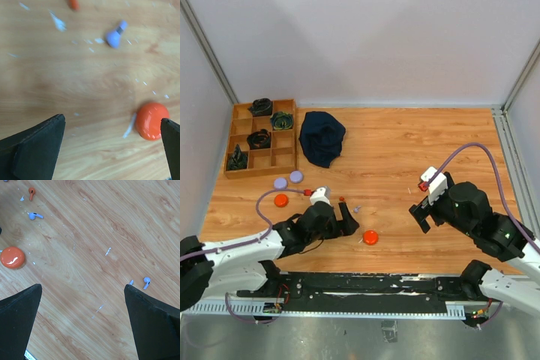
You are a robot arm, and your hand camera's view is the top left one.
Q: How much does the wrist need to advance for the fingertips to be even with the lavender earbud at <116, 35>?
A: 7.5 centimeters
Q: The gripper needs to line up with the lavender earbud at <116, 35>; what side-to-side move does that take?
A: Right 0.3 centimeters
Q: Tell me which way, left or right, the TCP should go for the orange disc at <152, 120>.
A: Right
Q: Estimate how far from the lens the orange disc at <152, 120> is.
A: 19.9 centimeters
